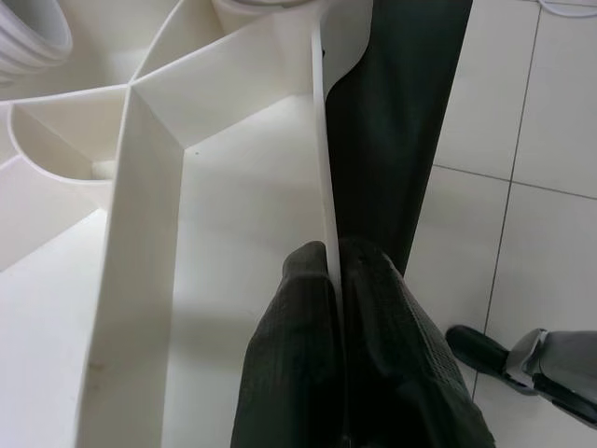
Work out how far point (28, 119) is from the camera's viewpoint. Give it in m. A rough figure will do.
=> The depth is 0.14 m.
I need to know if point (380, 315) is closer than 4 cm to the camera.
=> no
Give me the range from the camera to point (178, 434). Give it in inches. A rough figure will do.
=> 5 in or so.
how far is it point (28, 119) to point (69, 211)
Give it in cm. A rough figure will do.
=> It's about 4 cm.
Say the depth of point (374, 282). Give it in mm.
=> Point (374, 282) sits about 72 mm away.
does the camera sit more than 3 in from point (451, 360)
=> no
